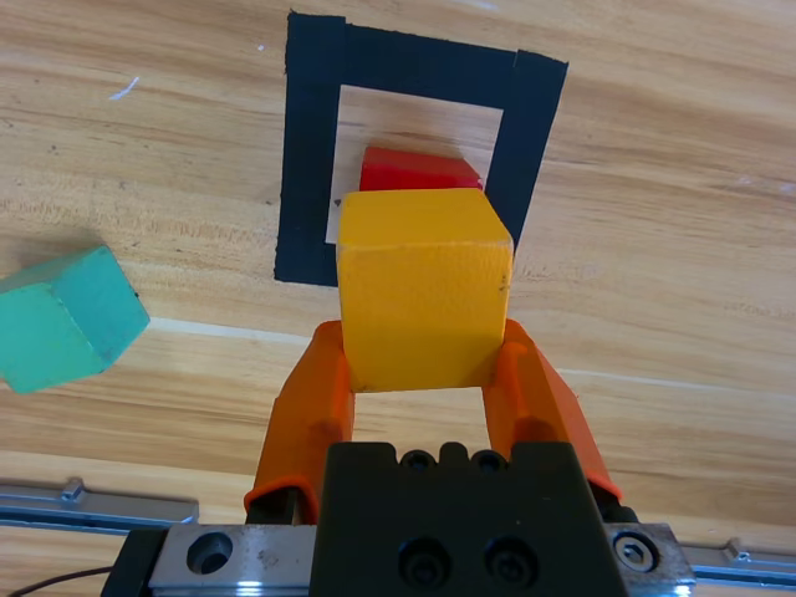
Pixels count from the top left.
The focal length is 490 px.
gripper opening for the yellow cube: 40 millimetres
